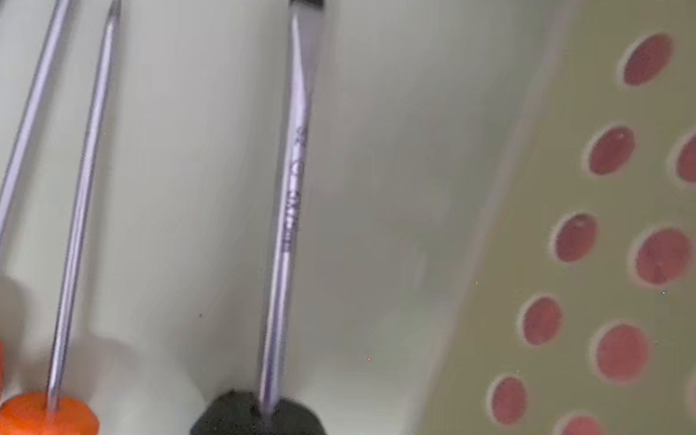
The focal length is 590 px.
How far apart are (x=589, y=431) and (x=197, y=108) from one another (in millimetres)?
82

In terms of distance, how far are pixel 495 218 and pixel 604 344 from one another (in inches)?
1.35

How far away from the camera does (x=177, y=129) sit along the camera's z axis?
114 millimetres

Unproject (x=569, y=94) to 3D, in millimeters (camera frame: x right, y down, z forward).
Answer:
(37, -20, 131)

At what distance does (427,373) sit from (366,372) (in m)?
0.013

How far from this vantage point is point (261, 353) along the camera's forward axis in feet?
0.391

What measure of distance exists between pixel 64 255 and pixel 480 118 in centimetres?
8.7

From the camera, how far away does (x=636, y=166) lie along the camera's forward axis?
116mm

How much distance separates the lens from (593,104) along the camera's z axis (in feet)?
0.414

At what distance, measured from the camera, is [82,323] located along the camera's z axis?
111 millimetres

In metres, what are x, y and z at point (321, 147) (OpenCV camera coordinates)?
(-0.006, -0.013, 0.125)

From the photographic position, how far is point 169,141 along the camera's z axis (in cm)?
11.4

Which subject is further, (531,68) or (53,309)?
(531,68)

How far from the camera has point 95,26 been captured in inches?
4.20

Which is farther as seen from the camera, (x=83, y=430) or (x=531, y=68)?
(x=531, y=68)

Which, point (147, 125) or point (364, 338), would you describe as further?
point (364, 338)

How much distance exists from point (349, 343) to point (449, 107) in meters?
0.049

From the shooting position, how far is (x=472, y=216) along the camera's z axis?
0.451ft

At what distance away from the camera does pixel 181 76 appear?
11.4cm

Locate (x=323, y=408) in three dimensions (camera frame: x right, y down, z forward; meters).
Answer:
(-0.006, 0.039, 0.132)

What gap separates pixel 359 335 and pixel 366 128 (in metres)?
0.040
